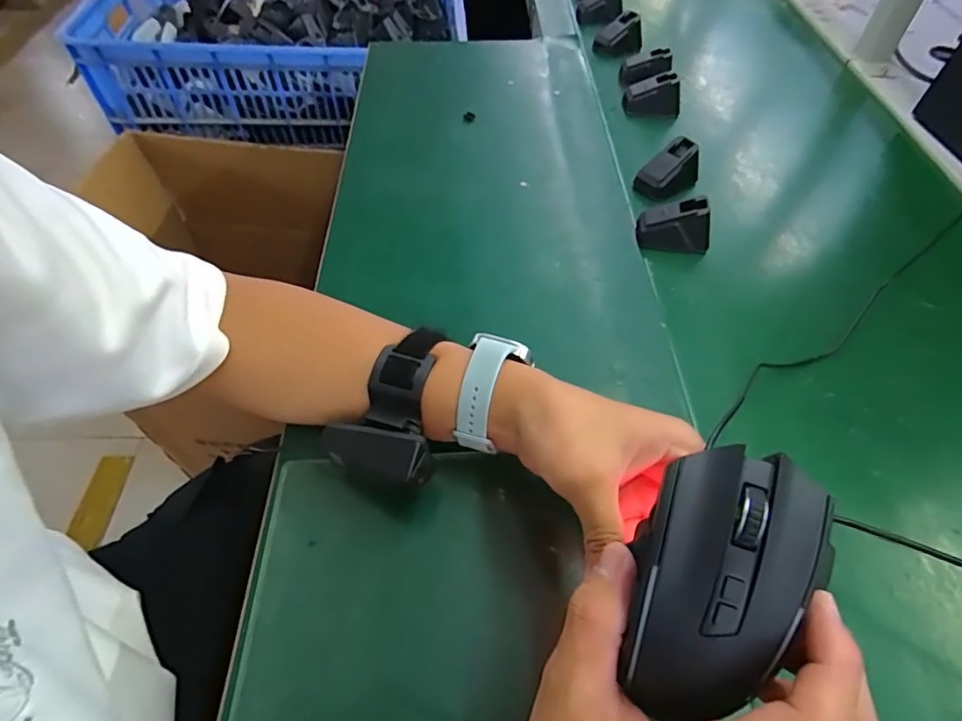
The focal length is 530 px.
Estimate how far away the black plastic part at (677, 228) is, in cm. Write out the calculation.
Edges: (635, 225), (710, 225)
Physical size: about 7.0 cm
Size in the image = 710 - 635 = 75 px
Depth = focal length * physical size / size in the image = 530 * 7.0 / 75 = 49.5 cm
